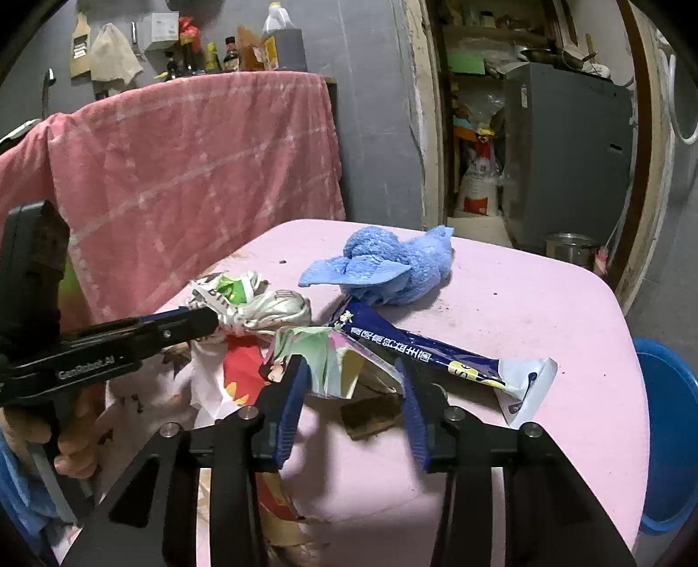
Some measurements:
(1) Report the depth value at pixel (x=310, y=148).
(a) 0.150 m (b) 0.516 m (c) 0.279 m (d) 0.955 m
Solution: (b)
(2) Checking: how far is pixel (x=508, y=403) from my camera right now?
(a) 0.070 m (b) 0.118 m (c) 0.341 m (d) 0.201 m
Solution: (b)
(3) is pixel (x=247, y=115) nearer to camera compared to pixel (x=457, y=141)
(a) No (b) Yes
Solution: (b)
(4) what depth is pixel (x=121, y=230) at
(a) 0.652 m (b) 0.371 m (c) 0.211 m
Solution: (c)
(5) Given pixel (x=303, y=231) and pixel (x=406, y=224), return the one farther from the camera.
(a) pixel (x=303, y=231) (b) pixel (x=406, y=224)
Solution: (b)
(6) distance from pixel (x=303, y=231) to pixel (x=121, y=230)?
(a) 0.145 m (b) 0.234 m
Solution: (b)
